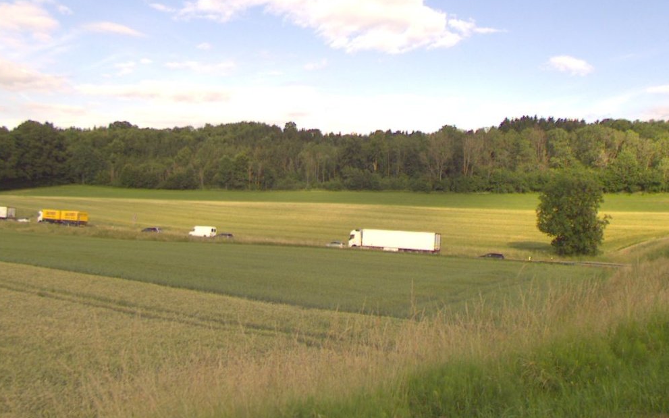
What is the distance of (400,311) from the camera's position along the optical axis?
40.3 m

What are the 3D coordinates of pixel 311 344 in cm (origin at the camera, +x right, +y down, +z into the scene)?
(-106, 581, 2970)

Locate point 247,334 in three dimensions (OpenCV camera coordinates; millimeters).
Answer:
(-4015, 5500, 30235)

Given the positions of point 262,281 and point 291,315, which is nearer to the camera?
point 291,315

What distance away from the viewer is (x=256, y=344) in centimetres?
2821

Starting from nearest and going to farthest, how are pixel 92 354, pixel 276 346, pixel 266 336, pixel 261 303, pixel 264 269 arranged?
pixel 92 354 → pixel 276 346 → pixel 266 336 → pixel 261 303 → pixel 264 269

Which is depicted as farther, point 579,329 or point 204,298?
point 204,298

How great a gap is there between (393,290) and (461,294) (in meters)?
5.08

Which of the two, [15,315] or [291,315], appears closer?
[15,315]

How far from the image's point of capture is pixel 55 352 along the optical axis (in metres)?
25.3

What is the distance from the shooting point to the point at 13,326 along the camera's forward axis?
96.2 feet

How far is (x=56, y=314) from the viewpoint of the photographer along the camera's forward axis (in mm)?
34243

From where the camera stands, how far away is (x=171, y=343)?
27.7 meters

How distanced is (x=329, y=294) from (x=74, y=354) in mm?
24109

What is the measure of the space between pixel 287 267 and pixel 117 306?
34.0m

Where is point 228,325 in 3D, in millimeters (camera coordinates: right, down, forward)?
(-5361, 5613, 33340)

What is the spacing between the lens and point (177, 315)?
3535 cm

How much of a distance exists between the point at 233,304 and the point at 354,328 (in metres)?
9.54

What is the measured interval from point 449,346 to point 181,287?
80.6 feet

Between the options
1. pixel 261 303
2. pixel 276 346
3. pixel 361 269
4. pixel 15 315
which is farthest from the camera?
pixel 361 269

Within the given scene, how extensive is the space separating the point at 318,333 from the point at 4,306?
1684cm

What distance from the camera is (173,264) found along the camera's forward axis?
203 feet

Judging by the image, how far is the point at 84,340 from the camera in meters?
27.3
